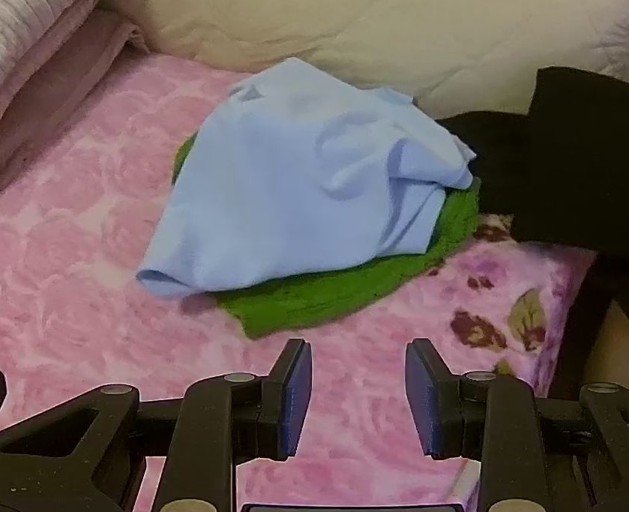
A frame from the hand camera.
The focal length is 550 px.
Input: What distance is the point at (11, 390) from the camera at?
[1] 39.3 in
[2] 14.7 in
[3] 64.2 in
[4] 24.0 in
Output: [4]
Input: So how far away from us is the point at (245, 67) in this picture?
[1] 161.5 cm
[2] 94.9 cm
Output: [2]
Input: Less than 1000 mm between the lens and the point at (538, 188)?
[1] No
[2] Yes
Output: [2]
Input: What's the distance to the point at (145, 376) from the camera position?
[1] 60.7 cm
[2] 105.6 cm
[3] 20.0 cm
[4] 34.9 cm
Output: [1]
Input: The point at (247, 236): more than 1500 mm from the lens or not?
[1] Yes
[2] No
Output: [2]
